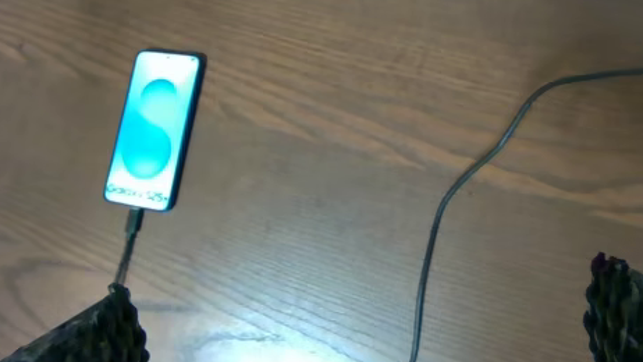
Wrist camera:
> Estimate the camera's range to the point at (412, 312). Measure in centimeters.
Along the camera's viewing axis, the point at (412, 312) is 38.8 centimeters out.
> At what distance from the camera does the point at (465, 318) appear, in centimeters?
Looking through the camera, the point at (465, 318) is about 37.8 centimeters away.
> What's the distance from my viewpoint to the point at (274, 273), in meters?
The depth of the point at (274, 273) is 0.419 meters.
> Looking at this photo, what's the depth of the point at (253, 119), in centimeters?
The point at (253, 119) sits 43.9 centimeters from the camera.
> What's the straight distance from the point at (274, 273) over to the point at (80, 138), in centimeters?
The point at (80, 138) lies at a distance from the point at (274, 273) of about 25.2 centimeters.
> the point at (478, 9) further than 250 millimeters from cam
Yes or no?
Yes.
